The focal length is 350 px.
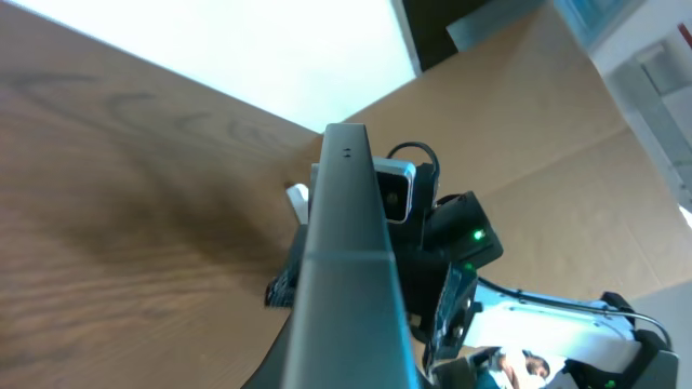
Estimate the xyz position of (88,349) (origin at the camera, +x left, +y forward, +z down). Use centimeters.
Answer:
(20.6, 27.4, 12.2)

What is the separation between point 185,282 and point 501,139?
35.49 inches

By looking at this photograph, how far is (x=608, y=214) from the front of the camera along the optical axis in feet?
2.953

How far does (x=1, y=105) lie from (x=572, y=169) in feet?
3.603

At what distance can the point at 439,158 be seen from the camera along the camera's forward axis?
1.054 meters

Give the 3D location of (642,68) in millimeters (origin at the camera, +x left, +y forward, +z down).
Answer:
(-2193, 2596, -945)

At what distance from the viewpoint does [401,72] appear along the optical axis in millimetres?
1014

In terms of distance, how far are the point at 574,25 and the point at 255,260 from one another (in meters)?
1.091

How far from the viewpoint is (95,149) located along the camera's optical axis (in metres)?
0.365

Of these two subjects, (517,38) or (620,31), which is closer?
(517,38)

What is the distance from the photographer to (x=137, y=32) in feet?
1.526

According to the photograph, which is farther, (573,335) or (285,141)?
(285,141)

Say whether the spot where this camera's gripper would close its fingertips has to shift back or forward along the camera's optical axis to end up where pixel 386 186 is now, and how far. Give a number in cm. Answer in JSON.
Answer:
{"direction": "forward", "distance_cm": 16.1}

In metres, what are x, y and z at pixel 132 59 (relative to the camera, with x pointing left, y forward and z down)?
(0.304, 0.487, -0.189)

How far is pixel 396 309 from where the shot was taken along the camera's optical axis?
6.2 centimetres

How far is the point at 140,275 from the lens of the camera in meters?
0.344

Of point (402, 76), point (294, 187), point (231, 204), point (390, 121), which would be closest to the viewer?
point (231, 204)

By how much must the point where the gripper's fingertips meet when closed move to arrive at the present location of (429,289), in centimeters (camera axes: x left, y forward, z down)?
(-5.8, 15.1, 3.2)

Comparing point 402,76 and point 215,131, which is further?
point 402,76

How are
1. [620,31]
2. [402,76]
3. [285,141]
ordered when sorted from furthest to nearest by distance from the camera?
[620,31], [402,76], [285,141]

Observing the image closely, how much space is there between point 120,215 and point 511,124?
0.966 metres

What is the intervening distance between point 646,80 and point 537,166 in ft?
8.117

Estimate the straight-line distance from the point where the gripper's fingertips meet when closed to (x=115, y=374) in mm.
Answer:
290

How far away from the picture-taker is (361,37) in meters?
0.738

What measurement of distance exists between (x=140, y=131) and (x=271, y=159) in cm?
33.9

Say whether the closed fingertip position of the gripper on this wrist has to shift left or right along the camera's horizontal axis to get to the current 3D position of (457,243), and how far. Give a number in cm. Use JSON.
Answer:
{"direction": "right", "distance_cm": 10.1}

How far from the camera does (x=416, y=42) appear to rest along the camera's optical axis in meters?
0.902
